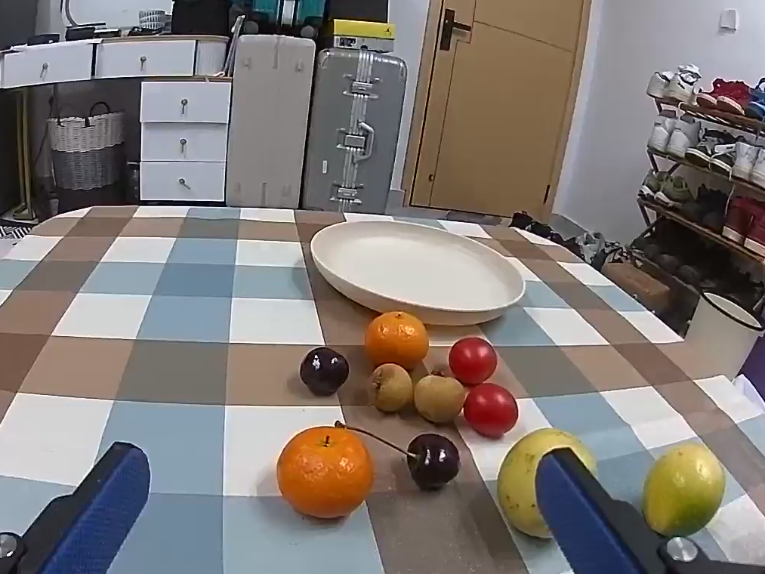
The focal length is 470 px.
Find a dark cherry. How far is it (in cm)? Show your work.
Position in the image: (322, 372)
Opposite edges: (308, 387), (339, 353)
Span in pixels = √((339 − 308)² + (387 − 353)²) = 46 px
True span ≈ 2.6 cm
Distance from the camera = focal length × true span / span in pixels = 470 × 2.6 / 46 = 26.6 cm
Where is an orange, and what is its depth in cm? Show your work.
Position in the image: (326, 471)
Opposite edges: (276, 472), (373, 472)
Span in pixels = 373 − 276 = 97 px
True span ≈ 4.1 cm
Distance from the camera = focal length × true span / span in pixels = 470 × 4.1 / 97 = 19.9 cm
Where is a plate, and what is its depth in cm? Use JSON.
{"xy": [448, 280], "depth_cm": 43.4}
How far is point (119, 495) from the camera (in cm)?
8.9
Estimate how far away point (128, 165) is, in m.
1.73
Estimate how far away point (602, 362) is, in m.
0.34
